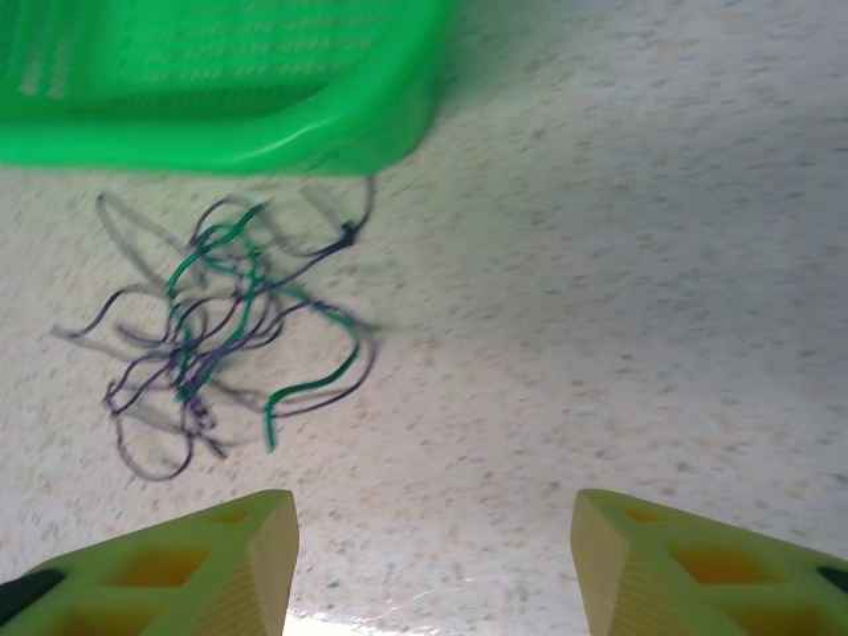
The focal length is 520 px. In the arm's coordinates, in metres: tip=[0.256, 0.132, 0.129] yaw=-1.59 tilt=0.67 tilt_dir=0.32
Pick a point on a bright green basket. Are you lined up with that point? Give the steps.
Bright green basket: at (77, 73)
Spot straight below the gripper: (510, 457)
Offset right in the picture ≈ -0.221 m
Offset up in the picture ≈ 0.199 m
Picture right, in the arm's axes = (cos(yaw), sin(yaw)) = (cos(-1.59), sin(-1.59)) = (-0.019, -1.000)
Picture up, in the arm's axes = (-sin(yaw), cos(yaw)) = (1.000, -0.019)
Move = offset right · picture right + offset up · picture up = -0.221 · (-0.019, -1.000) + 0.199 · (1.000, -0.019) = (0.203, 0.217) m
Target = tip + move = (0.256, 0.132) + (0.203, 0.217) = (0.459, 0.349) m
Length of the move = √(0.203² + 0.217²) = 0.297 m
Lined up (within 0.02 m)? 0.297 ≥ 0.02, so no
